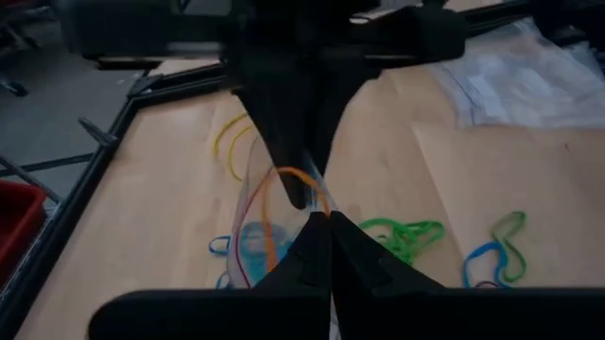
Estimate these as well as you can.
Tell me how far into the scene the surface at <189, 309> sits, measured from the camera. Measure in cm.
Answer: 3.5 centimetres
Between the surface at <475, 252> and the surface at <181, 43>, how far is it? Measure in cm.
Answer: 29.2 centimetres
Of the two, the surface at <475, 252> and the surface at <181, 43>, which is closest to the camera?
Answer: The surface at <181, 43>
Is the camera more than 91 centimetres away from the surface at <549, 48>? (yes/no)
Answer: No
